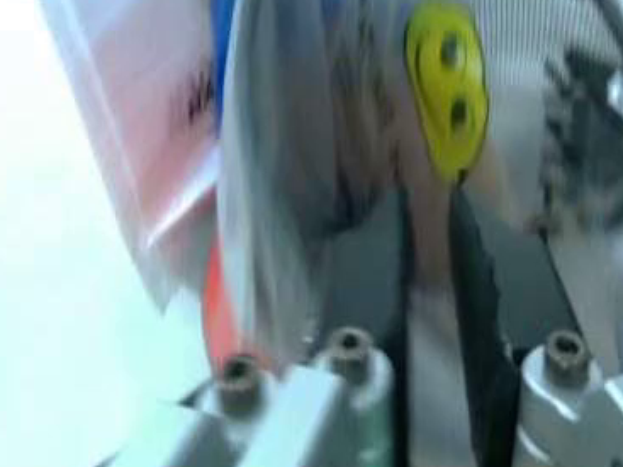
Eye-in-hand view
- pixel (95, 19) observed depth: 324 millimeters
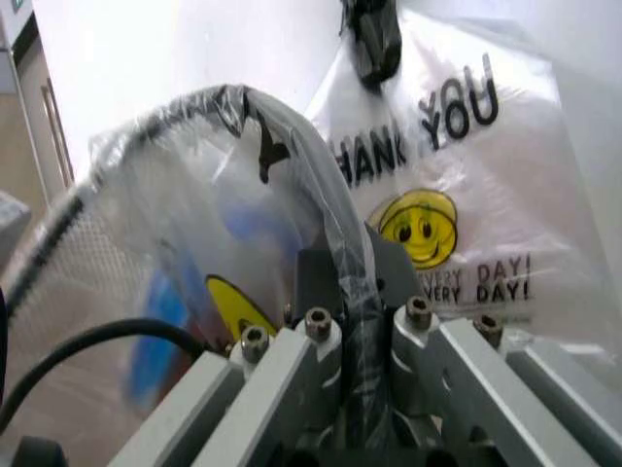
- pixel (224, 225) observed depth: 174 millimeters
